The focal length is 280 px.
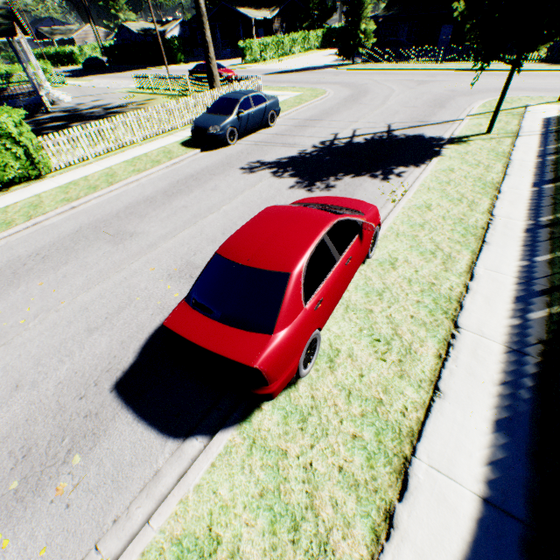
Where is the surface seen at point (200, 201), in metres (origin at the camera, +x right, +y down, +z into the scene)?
(-2.46, -2.43, 8.70)

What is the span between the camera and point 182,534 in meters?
2.92

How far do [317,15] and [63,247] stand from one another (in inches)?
2489

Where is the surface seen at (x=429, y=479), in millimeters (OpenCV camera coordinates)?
(1661, 2216, 3117)

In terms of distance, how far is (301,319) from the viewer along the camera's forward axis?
3512 mm

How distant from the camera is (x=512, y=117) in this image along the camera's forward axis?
40.5 feet

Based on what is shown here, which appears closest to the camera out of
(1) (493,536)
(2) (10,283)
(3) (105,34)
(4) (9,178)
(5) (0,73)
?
(1) (493,536)

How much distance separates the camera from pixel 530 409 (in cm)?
357

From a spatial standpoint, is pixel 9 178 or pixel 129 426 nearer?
pixel 129 426

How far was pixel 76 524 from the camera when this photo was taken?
3127 millimetres

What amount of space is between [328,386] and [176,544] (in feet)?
7.85

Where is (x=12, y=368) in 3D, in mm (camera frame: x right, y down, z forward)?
(-4464, 1483, 4676)

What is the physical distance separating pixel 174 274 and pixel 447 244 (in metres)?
6.04

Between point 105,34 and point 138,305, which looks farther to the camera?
point 105,34

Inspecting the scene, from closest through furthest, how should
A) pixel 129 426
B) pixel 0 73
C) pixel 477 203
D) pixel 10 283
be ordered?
pixel 129 426
pixel 10 283
pixel 477 203
pixel 0 73

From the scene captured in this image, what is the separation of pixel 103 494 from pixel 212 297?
103 inches

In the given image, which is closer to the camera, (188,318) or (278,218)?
(188,318)

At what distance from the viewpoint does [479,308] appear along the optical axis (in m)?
4.80

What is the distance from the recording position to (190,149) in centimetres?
1227

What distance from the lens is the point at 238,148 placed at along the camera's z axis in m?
12.2

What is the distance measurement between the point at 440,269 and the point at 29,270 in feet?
30.3

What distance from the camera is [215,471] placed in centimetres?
331

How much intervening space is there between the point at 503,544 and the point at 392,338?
7.99ft
